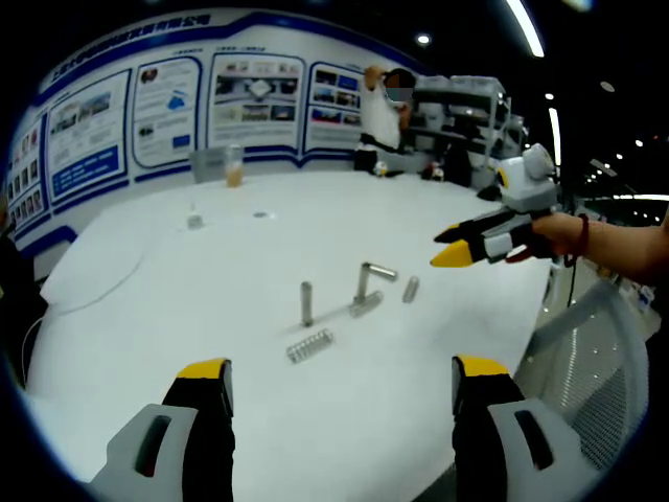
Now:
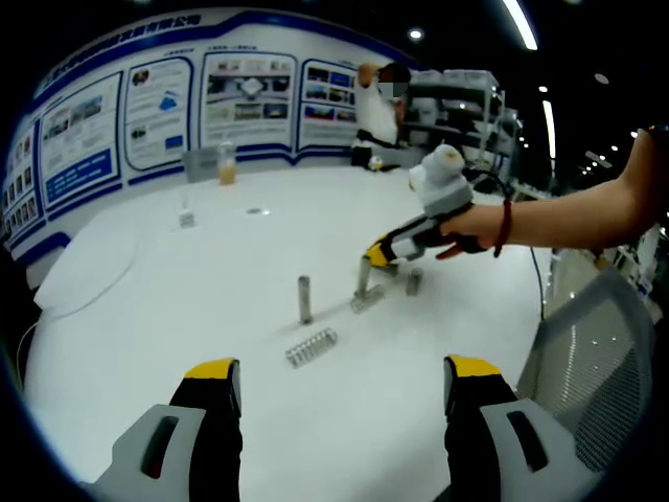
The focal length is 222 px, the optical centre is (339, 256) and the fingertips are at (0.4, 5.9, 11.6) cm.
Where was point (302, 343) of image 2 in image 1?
[302, 342]
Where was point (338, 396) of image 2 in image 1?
[334, 392]
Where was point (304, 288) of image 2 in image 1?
[306, 293]
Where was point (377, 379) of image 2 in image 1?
[372, 378]
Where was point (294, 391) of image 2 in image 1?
[293, 386]
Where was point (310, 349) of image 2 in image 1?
[309, 347]
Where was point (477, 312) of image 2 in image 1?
[472, 318]
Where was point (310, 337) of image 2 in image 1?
[309, 336]
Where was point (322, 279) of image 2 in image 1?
[323, 284]
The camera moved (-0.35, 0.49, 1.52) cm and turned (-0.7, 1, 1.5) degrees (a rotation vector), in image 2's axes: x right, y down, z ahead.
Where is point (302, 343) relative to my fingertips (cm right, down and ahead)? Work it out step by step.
Match in image 1: (302, 342)
Lens distortion: small
With the camera's turn undone = (302, 342) rotated by (0.7, -1, -1.5) degrees = (300, 340)
Shift in y = 340 - 343 = -3 px, too small to triangulate
Estimated depth ≈ 19.7 cm
Right of the camera ≈ -3.5 cm
Down from the camera ≈ 8.3 cm
From the fingertips = (right, down, depth) - fingertips = (-3.5, 8.3, 19.7) - (0.4, 5.9, 11.6) = (-3.9, 2.4, 8.1) cm
If I closed now, would that point be between the fingertips? no
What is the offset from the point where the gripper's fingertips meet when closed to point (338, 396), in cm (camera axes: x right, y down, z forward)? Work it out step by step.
Match in image 1: (334, 392)
Lens distortion: too large to triangulate
Estimated depth ≈ 16.2 cm
Right of the camera ≈ -0.1 cm
Down from the camera ≈ 12.0 cm
From the fingertips = (right, down, depth) - fingertips = (-0.1, 12.0, 16.2) - (0.4, 5.9, 11.6) = (-0.5, 6.1, 4.6) cm
If I closed now, would that point be between the fingertips? no
